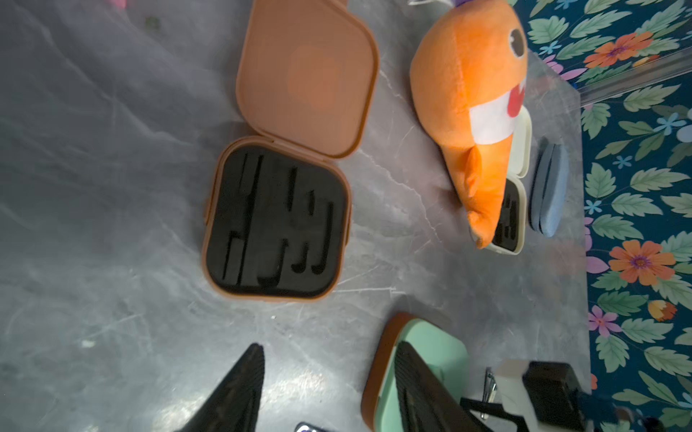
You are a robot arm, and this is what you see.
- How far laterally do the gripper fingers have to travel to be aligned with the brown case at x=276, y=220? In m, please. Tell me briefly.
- Approximately 0.045 m left.
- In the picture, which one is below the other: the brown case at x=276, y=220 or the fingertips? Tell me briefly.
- In the picture, the fingertips are below the brown case at x=276, y=220.
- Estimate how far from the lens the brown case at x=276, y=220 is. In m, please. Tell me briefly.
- Somewhere near 0.183 m.
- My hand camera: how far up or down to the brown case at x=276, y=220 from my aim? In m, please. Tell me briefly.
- Shift 0.003 m up to line up.
